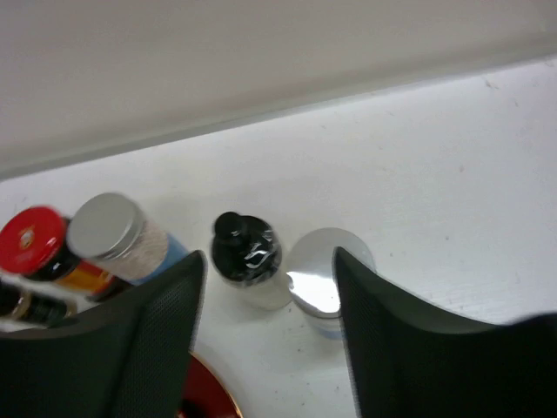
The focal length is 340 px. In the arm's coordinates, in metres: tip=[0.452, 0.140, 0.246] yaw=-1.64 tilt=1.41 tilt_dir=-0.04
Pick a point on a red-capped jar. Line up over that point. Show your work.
Red-capped jar: pixel (36, 252)
Where the gripper would land: (299, 302)
Offset right in the picture: about -0.228 m
Offset up in the picture: about 0.060 m
Picture right, in the arm's axes = (cos(yaw), sin(yaw)) = (cos(-1.64), sin(-1.64)) = (-0.069, -0.998)
Picture up, in the arm's axes = (-sin(yaw), cos(yaw)) = (0.998, -0.069)
Move = offset right * picture right + offset up * picture up = -0.228 * (-0.069, -0.998) + 0.060 * (0.998, -0.069) = (0.076, 0.223) m
Target = tip + move = (0.452, 0.140) + (0.076, 0.223) = (0.528, 0.363) m
Length of the move = sqrt(0.076^2 + 0.223^2) = 0.236 m
Already lined up (within 0.02 m)? 0.236 >= 0.02, so no
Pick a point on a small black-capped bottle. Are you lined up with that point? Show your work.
Small black-capped bottle: pixel (246, 252)
Where the gripper would land: (299, 302)
Offset right in the picture: about -0.045 m
Offset up in the picture: about 0.050 m
Picture right, in the arm's axes = (cos(yaw), sin(yaw)) = (cos(-1.64), sin(-1.64)) = (-0.069, -0.998)
Picture up, in the arm's axes = (-sin(yaw), cos(yaw)) = (0.998, -0.069)
Move = offset right * picture right + offset up * picture up = -0.045 * (-0.069, -0.998) + 0.050 * (0.998, -0.069) = (0.053, 0.041) m
Target = tip + move = (0.452, 0.140) + (0.053, 0.041) = (0.505, 0.181) m
Length of the move = sqrt(0.053^2 + 0.041^2) = 0.067 m
Lined up (within 0.02 m)? 0.067 >= 0.02, so no
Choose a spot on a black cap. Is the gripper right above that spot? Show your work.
Black cap: pixel (231, 226)
Where the gripper would land: (299, 302)
Offset right in the picture: about -0.048 m
Offset up in the picture: about 0.060 m
Picture right, in the arm's axes = (cos(yaw), sin(yaw)) = (cos(-1.64), sin(-1.64)) = (-0.069, -0.998)
Picture up, in the arm's axes = (-sin(yaw), cos(yaw)) = (0.998, -0.069)
Move = offset right * picture right + offset up * picture up = -0.048 * (-0.069, -0.998) + 0.060 * (0.998, -0.069) = (0.063, 0.044) m
Target = tip + move = (0.452, 0.140) + (0.063, 0.044) = (0.515, 0.184) m
Length of the move = sqrt(0.063^2 + 0.044^2) = 0.077 m
Lined up (within 0.02 m)? 0.077 >= 0.02, so no
